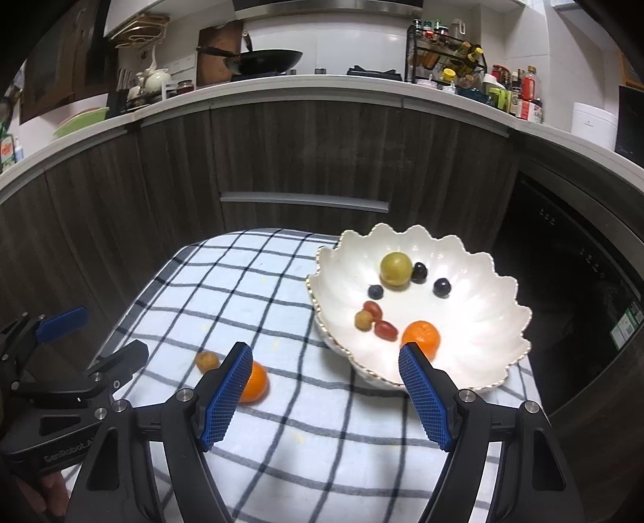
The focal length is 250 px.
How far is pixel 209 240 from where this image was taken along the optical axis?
17.48 inches

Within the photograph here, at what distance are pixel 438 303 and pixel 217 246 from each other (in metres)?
0.390

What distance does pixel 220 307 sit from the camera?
0.320 meters

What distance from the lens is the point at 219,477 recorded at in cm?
15.4

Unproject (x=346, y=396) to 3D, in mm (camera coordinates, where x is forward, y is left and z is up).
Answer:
(234, -22, -123)

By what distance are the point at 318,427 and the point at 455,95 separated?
2.580 feet

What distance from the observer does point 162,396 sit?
20.8cm

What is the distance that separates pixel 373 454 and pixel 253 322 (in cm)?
21.1

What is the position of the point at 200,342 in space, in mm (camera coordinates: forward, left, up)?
(273, 155, -80)

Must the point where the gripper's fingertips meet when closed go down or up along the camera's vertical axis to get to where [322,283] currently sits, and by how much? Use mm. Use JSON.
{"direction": "up", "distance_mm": 30}

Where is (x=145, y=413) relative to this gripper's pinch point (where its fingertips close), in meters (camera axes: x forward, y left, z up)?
(-0.067, 0.066, -0.013)

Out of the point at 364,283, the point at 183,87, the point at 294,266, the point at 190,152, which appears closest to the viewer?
the point at 364,283

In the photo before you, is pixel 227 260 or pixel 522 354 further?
pixel 227 260

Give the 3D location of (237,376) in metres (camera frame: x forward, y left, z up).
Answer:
(0.096, 0.038, -0.043)

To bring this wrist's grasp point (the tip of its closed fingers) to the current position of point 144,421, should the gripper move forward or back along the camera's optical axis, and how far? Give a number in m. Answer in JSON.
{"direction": "back", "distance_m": 0.071}

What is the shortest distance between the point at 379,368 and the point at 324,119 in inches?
26.01

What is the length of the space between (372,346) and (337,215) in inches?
23.65

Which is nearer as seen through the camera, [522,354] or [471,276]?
[522,354]

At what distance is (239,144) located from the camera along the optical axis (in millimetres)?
679

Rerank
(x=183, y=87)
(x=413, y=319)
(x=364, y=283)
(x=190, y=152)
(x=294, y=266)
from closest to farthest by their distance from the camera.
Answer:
1. (x=413, y=319)
2. (x=364, y=283)
3. (x=294, y=266)
4. (x=190, y=152)
5. (x=183, y=87)

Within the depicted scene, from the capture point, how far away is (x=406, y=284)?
1.192 ft

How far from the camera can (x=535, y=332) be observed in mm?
468

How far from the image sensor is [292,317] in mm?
317

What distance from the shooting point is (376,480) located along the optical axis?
0.532 feet

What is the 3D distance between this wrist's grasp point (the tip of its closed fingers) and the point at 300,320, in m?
0.189

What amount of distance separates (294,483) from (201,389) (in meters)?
0.162

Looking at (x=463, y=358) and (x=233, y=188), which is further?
(x=233, y=188)
